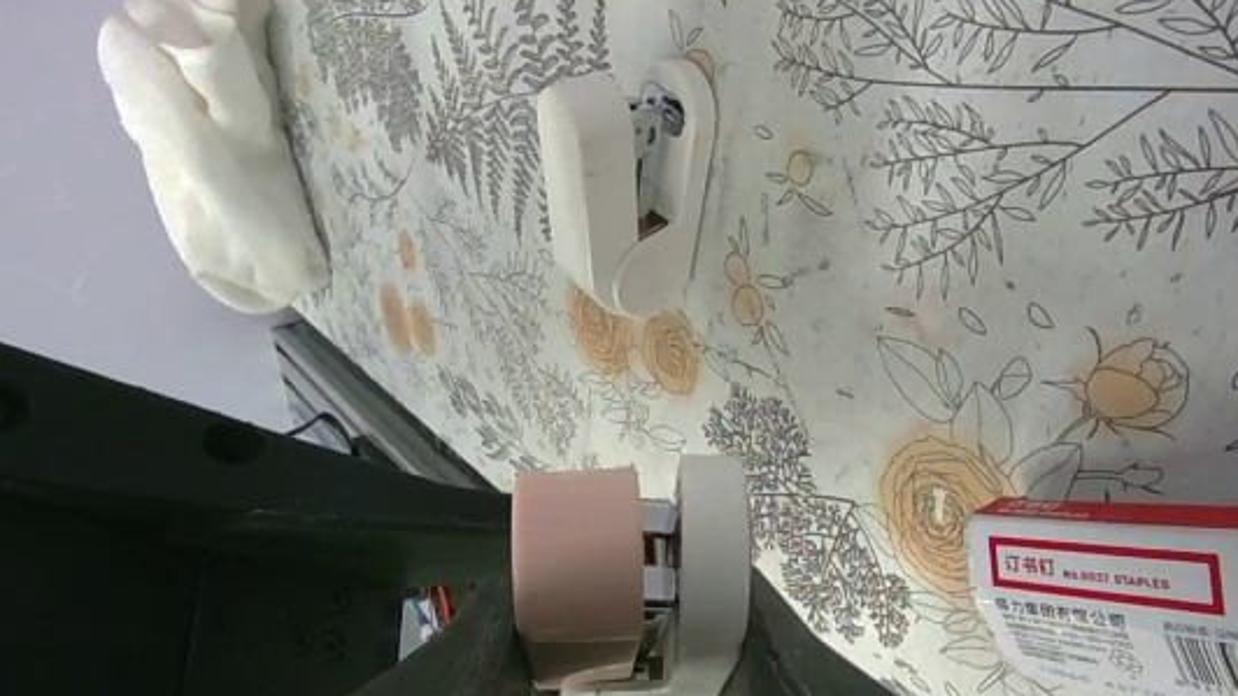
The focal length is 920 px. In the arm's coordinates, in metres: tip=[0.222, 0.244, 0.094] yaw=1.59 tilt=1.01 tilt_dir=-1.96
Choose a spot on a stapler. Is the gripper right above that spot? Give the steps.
Stapler: pixel (627, 583)
Where the gripper would land: (987, 433)
Offset right in the image ≈ 0.021 m (as if seen from straight overhead; perspective puts the point's pixel left of the landing spot)
Offset up in the image ≈ 0.020 m (as if seen from straight overhead; perspective puts the point's pixel below the landing spot)
Image right, in the arm's axes = (cos(yaw), sin(yaw)) = (cos(1.59), sin(1.59)) = (-0.019, 1.000)
Image up, in the arm's axes = (-sin(yaw), cos(yaw)) = (-1.000, -0.019)
Move = offset right × image right + offset up × image up = 0.021 × (-0.019, 1.000) + 0.020 × (-1.000, -0.019) = (-0.020, 0.021) m
New position = tip + move = (0.222, 0.244) + (-0.020, 0.021) = (0.202, 0.265) m
Distance to move = √((-0.020)² + 0.021²) = 0.029 m
Lined up (within 0.02 m)? 0.029 ≥ 0.02, so no
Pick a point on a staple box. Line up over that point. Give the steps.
Staple box: pixel (1162, 608)
Where the gripper would land: (987, 433)
Offset right in the image ≈ 0.052 m
Offset up in the image ≈ -0.004 m
Image right, in the arm's axes = (cos(yaw), sin(yaw)) = (cos(1.59), sin(1.59)) = (-0.019, 1.000)
Image up, in the arm's axes = (-sin(yaw), cos(yaw)) = (-1.000, -0.019)
Move = offset right × image right + offset up × image up = 0.052 × (-0.019, 1.000) + (-0.004) × (-1.000, -0.019) = (0.003, 0.052) m
New position = tip + move = (0.222, 0.244) + (0.003, 0.052) = (0.225, 0.296) m
Distance to move = √(0.003² + 0.052²) = 0.052 m
Lined up before the move (within 0.02 m)? 0.052 ≥ 0.02, so no
